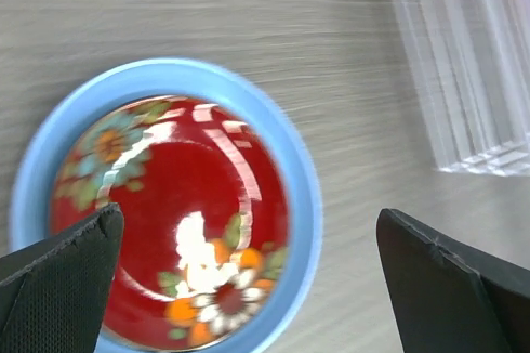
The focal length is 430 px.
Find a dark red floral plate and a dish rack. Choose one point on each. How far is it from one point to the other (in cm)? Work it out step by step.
Dark red floral plate: at (176, 140), depth ≈ 27.5 cm
Dish rack: at (511, 72), depth ≈ 33.5 cm
Offset in the image plane ≈ 26.0 cm
Depth offset = 33.5 − 27.5 = 6.0 cm
Distance = √(offset in the image plane² + depth offset²) = √(26.0² + 6.0²) = 26.7 cm
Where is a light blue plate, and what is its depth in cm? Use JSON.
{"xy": [157, 77], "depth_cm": 27.1}
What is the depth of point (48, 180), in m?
0.226
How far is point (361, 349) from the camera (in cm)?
35.2
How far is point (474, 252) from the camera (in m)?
0.099
